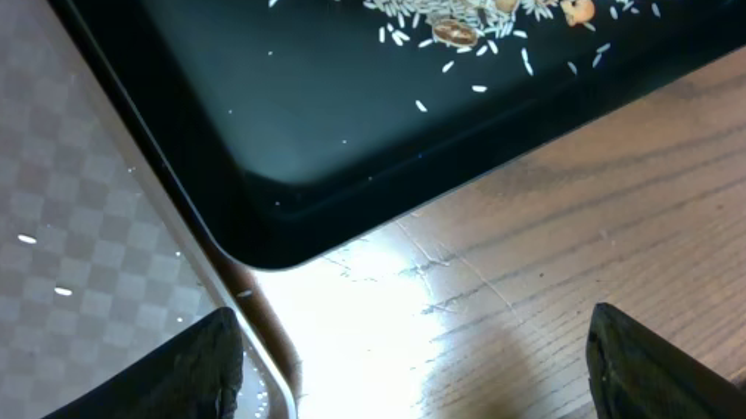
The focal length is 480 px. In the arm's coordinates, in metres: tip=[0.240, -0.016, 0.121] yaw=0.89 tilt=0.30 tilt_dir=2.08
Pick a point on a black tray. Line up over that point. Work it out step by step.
Black tray: at (294, 146)
Spot straight below the gripper: (378, 224)
Gap right in the image ≈ -0.036 m
Gap up in the image ≈ 0.027 m
Image right, in the arm's axes = (cos(yaw), sin(yaw)) = (cos(0.89), sin(0.89)) = (0.629, 0.777)
Image up, in the arm's axes = (-sin(yaw), cos(yaw)) = (-0.777, 0.629)
Move = gap right * image right + gap up * image up = -0.036 * (0.629, 0.777) + 0.027 * (-0.777, 0.629) = (-0.044, -0.011) m
Goal = tip + move = (0.240, -0.016) + (-0.044, -0.011) = (0.196, -0.027) m
Distance to move = sqrt((-0.044)^2 + (-0.011)^2) = 0.045 m
Lined up before moving (within 0.02 m)? 0.045 >= 0.02, so no
